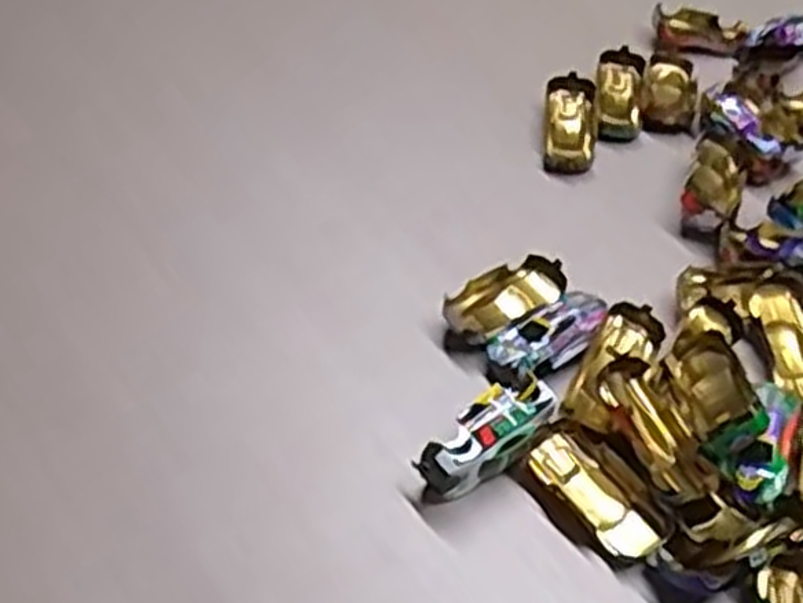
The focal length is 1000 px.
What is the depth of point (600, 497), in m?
0.401
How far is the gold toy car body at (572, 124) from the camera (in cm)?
56.1
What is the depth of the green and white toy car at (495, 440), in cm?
41.2
